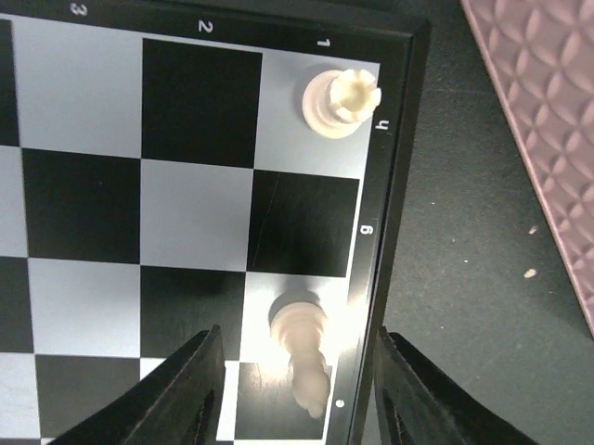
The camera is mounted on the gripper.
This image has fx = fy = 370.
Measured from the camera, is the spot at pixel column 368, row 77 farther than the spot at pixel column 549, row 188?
no
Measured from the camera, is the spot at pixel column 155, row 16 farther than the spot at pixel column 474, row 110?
no
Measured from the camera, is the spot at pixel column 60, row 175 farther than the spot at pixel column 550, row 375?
no
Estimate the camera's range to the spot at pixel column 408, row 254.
around 5.3 inches
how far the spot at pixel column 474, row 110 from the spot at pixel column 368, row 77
around 2.6 inches
